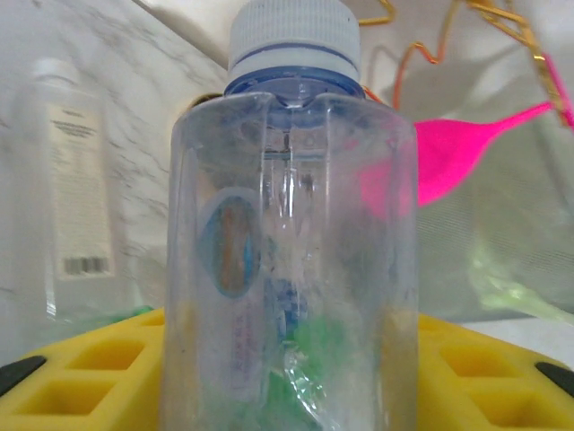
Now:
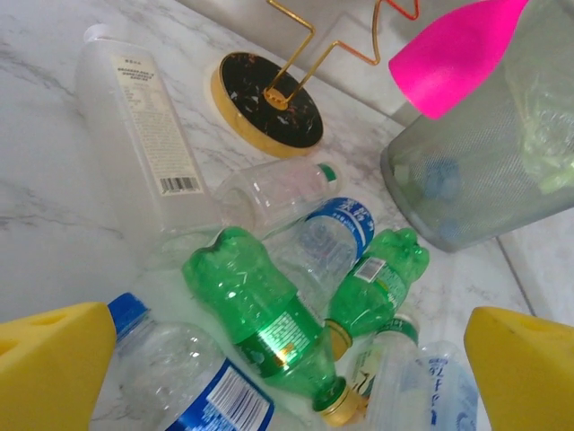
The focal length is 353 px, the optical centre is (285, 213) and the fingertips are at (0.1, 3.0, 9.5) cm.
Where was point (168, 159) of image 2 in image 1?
[80, 234]
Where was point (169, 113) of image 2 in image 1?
[100, 177]
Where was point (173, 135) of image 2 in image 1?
[96, 204]
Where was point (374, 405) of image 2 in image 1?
out of view
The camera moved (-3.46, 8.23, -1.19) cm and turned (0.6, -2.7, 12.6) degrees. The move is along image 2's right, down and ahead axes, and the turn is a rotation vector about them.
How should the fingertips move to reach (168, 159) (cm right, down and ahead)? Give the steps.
Match in image 1: (80, 234)
Lens distortion: small
With the camera's turn undone = (80, 234) rotated by (-0.6, 2.7, -12.6) degrees = (111, 278)
Disparity in y = 278 - 159 = 119 px
Pixels from centre = 278 - 213 = 65 px
Depth = (focal length * move down - pixels from centre * move ahead) / disparity = (353 * 8.23 - 65 * (-1.19)) / 119 = (2905.19 - (-77.35)) / 119 = 2982.54 / 119 = 25.1 cm
Right of the camera = (x - centre x) * depth / focal length = (168 - 285) * 25.1 / 353 = -8.3 cm
Down from the camera = (y - centre y) * depth / focal length = (159 - 213) * 25.1 / 353 = -3.8 cm
Offset = (right, down, depth) - fingertips = (-8.3, -3.8, 25.1) - (0.1, 3.0, 9.5) = (-8.4, -6.8, 15.6) cm
Would closing now pinch that exact spot? no
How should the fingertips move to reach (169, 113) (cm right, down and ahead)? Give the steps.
Match in image 1: (100, 177)
Lens distortion: small
With the camera's turn undone = (100, 177) rotated by (-0.6, 2.7, -12.6) degrees = (118, 220)
Disparity in y = 220 - 113 = 107 px
Pixels from centre = 220 - 213 = 7 px
Depth = (focal length * move down - pixels from centre * move ahead) / disparity = (353 * 8.23 - 7 * (-1.19)) / 107 = (2905.19 - (-8.33)) / 107 = 2913.52 / 107 = 27.2 cm
Right of the camera = (x - centre x) * depth / focal length = (169 - 285) * 27.2 / 353 = -8.9 cm
Down from the camera = (y - centre y) * depth / focal length = (113 - 213) * 27.2 / 353 = -7.7 cm
Offset = (right, down, depth) - fingertips = (-8.9, -7.7, 27.2) - (0.1, 3.0, 9.5) = (-9.0, -10.7, 17.7) cm
Would closing now pinch that exact spot? no
